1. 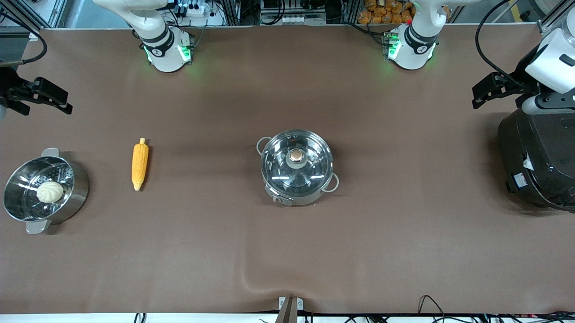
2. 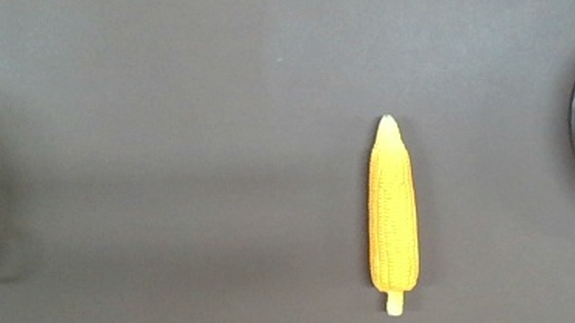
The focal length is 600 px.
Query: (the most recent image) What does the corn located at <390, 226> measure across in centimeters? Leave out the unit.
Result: 4.9
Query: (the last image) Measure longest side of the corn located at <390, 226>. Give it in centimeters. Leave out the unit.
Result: 21.6
